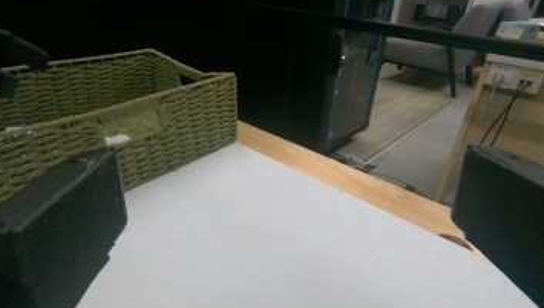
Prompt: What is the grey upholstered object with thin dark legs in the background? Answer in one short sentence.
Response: It is a chair.

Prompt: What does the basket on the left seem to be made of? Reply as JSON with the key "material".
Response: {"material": "woven wicker or cord"}

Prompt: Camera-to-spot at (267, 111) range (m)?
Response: That's 1.55 meters.

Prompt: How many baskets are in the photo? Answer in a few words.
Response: Just one basket.

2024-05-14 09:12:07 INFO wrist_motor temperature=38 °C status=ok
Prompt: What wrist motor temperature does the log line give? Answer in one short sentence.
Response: The log gives a wrist motor temperature of 38 °C.

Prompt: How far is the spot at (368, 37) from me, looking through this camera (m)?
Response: Maybe 1.78 meters.

